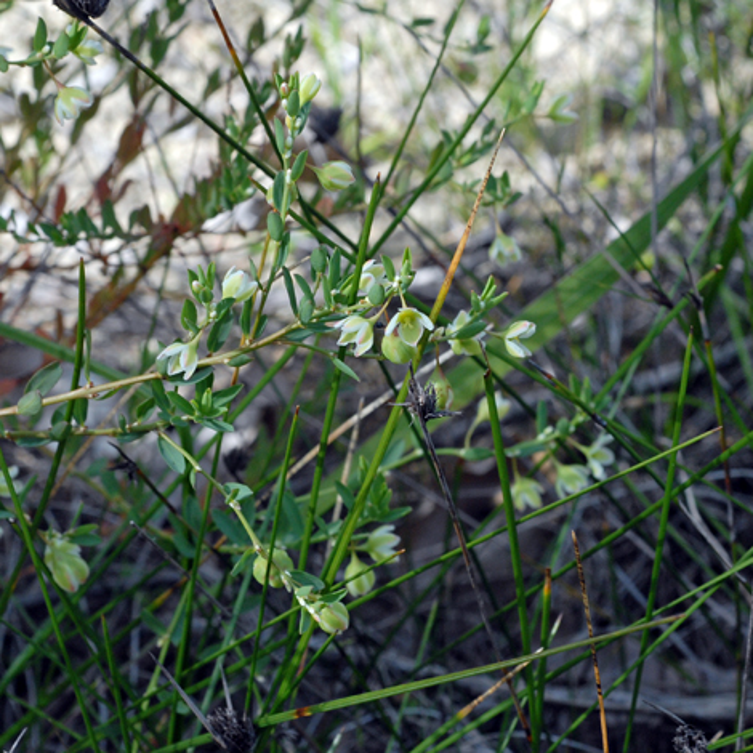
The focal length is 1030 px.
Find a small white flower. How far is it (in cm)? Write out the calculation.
Pixel: (64, 561)
Edge pixels: (50, 531), (77, 590)
Size in pixels = √((77 − 50)² + (590 − 531)²) = 65 px
True size ≈ 4.2 cm
Distance = focal length × true size ÷ size in pixels = 1030 × 4.2 ÷ 65 = 66.6 cm
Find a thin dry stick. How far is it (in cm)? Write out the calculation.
Pixel: (425, 414)
Edge pixels: (412, 366), (531, 740)
Size in pixels = √((531 − 412)² + (740 − 366)²) = 392 px
True size ≈ 21.4 cm
Distance = focal length × true size ÷ size in pixels = 1030 × 21.4 ÷ 392 = 56.2 cm
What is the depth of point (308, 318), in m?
0.590
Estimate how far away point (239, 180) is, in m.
0.795
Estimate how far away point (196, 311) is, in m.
0.579
